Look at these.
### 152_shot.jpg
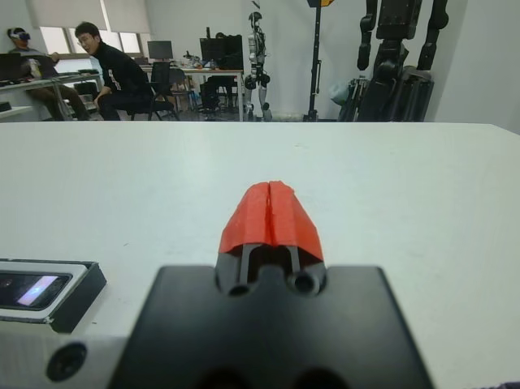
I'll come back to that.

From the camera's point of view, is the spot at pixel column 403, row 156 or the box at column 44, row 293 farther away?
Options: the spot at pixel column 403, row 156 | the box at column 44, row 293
the spot at pixel column 403, row 156
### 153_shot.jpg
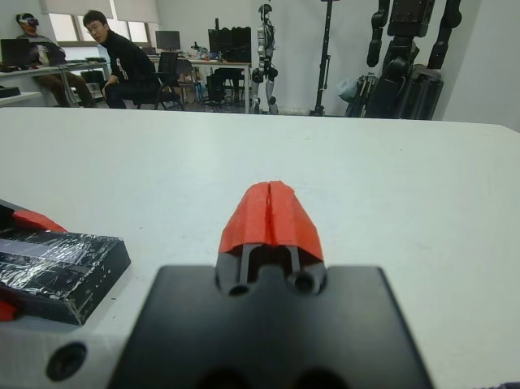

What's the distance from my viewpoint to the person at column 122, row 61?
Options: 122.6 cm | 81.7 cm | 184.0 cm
184.0 cm
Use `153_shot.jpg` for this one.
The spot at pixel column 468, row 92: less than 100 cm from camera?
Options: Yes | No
No
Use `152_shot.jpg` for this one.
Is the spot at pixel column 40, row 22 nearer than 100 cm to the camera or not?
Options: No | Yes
No
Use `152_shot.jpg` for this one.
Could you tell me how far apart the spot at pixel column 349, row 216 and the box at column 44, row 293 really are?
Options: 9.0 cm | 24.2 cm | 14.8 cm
24.2 cm
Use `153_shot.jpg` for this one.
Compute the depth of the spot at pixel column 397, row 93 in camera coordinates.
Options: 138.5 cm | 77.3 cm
138.5 cm
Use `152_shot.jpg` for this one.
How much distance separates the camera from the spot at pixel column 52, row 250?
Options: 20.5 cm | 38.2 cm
20.5 cm
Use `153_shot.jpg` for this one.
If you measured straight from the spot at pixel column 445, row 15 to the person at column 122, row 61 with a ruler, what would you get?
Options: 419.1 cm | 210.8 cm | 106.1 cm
210.8 cm
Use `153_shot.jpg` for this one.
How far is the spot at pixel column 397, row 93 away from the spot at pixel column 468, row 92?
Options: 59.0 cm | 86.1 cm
59.0 cm
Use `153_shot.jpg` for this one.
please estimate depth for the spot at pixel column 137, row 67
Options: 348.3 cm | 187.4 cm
187.4 cm
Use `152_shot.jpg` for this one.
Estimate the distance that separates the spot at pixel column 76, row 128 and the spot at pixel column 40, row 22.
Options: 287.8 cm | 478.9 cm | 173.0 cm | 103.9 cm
287.8 cm
